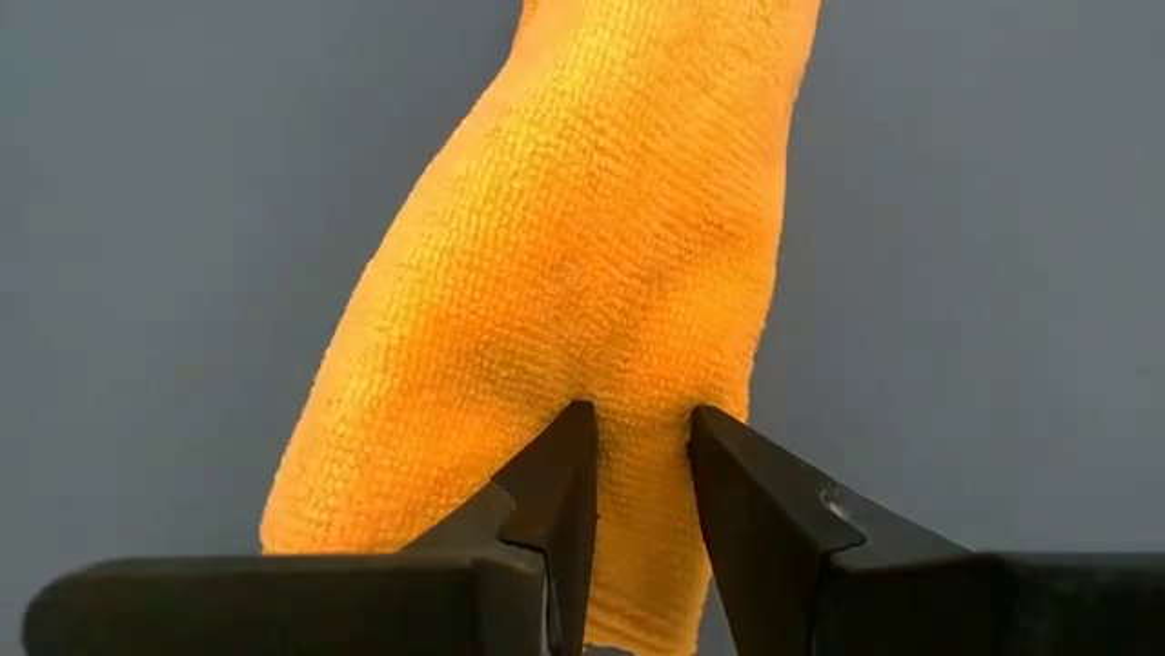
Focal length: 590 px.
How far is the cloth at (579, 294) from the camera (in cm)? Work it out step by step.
True size ≈ 7.1 cm
Opposite edges: (379, 251), (760, 334)
Size in the image = √((760 - 379)² + (334 - 251)²) = 390 px
Distance from the camera = focal length · true size / size in the image = 590 · 7.1 / 390 = 10.7 cm
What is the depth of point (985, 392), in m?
0.148
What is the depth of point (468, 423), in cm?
10.0
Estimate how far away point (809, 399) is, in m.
0.141
